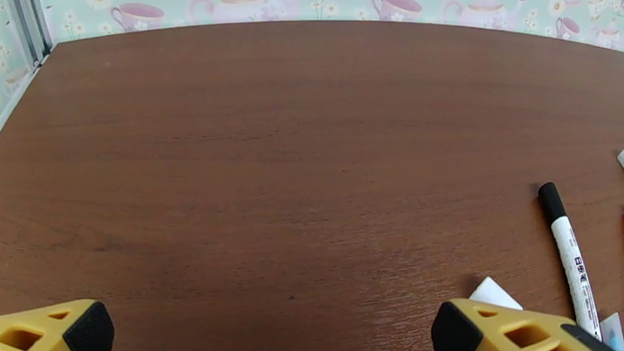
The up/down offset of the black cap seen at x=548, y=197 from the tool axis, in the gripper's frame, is 0.049 m down.
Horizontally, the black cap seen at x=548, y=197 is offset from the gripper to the right.
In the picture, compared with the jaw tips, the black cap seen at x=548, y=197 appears higher.
